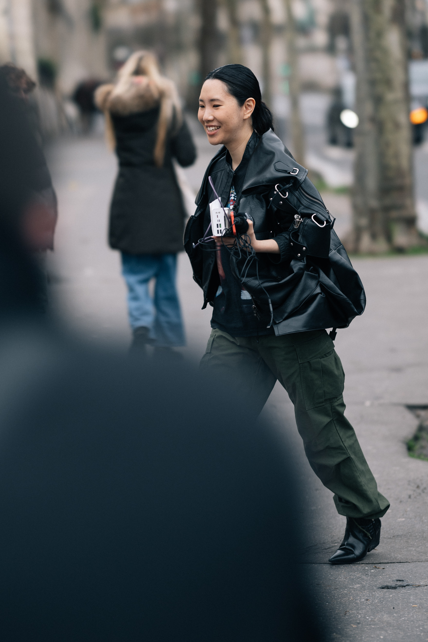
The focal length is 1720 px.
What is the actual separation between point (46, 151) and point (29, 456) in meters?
6.65

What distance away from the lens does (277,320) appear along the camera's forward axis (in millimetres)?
5543

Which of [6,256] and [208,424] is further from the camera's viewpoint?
[6,256]

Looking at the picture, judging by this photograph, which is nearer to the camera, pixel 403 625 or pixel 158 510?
pixel 158 510

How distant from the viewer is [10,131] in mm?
8048

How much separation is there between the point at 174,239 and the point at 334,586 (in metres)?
5.73

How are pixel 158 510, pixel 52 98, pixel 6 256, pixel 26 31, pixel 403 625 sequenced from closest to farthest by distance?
pixel 158 510 < pixel 403 625 < pixel 6 256 < pixel 26 31 < pixel 52 98

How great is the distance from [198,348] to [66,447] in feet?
11.5

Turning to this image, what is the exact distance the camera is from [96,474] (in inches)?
125

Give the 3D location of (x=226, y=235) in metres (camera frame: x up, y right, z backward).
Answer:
(0.28, 0.04, -5.53)

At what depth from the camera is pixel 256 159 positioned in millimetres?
5593

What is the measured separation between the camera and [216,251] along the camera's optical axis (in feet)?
19.1

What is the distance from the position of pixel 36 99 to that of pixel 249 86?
411 cm

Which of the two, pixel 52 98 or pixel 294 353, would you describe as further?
pixel 52 98

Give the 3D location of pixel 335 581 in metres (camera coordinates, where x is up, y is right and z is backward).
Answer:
(-0.90, 0.42, -5.91)

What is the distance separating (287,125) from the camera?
2335 inches

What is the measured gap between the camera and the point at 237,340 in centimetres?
587

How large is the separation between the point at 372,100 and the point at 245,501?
1514 cm

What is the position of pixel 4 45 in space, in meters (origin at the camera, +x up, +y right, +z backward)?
(5.36, -4.08, -33.44)

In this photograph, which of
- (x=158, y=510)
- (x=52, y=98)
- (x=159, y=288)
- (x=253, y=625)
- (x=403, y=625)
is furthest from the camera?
(x=52, y=98)

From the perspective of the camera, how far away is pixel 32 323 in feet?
14.8

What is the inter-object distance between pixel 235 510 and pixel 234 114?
7.69 feet

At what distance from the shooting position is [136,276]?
1150 centimetres
